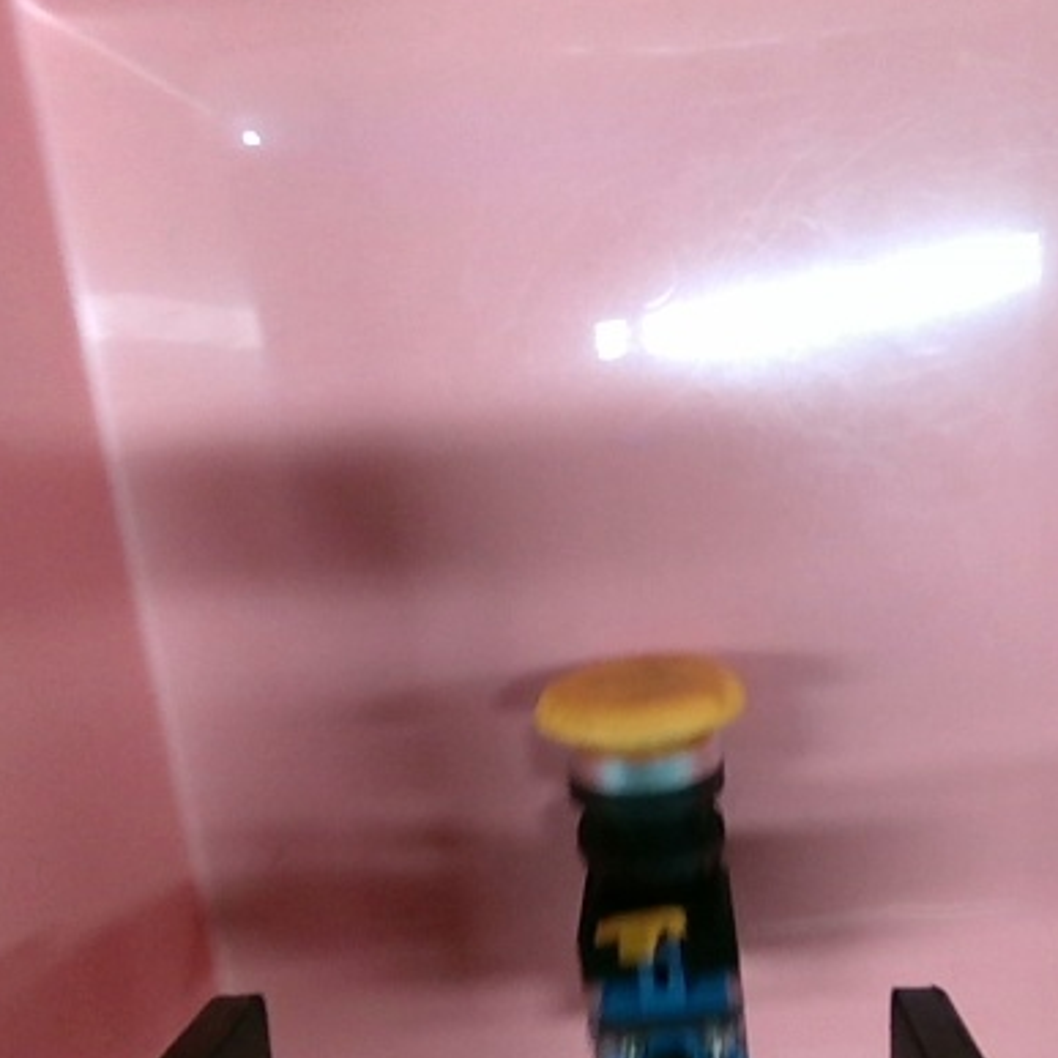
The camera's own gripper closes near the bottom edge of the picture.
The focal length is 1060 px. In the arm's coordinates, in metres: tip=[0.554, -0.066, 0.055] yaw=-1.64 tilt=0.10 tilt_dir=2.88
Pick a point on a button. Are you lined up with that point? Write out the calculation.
Button: at (643, 876)
Where the gripper would land: (590, 989)
Gap right in the image ≈ 0.009 m
Gap up in the image ≈ 0.016 m
Image right, in the arm's axes = (cos(yaw), sin(yaw)) = (cos(-1.64), sin(-1.64)) = (-0.069, -0.998)
Image up, in the arm's axes = (-sin(yaw), cos(yaw)) = (0.998, -0.069)
Move = gap right × image right + gap up × image up = 0.009 × (-0.069, -0.998) + 0.016 × (0.998, -0.069) = (0.015, -0.010) m
Goal = tip + move = (0.554, -0.066) + (0.015, -0.010) = (0.569, -0.076) m
Distance to move = √(0.015² + (-0.010)²) = 0.018 m
Lined up (within 0.02 m)? 0.018 < 0.02, so yes
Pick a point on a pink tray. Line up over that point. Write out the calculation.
Pink tray: at (20, 671)
Where the gripper would land: (590, 989)
Gap right in the image ≈ -0.095 m
Gap up in the image ≈ 0.053 m
Image right, in the arm's axes = (cos(yaw), sin(yaw)) = (cos(-1.64), sin(-1.64)) = (-0.069, -0.998)
Image up, in the arm's axes = (-sin(yaw), cos(yaw)) = (0.998, -0.069)
Move = gap right × image right + gap up × image up = -0.095 × (-0.069, -0.998) + 0.053 × (0.998, -0.069) = (0.059, 0.091) m
Goal = tip + move = (0.554, -0.066) + (0.059, 0.091) = (0.613, 0.025) m
Distance to move = √(0.059² + 0.091²) = 0.108 m
Lined up before moving (within 0.02 m)? 0.108 ≥ 0.02, so no
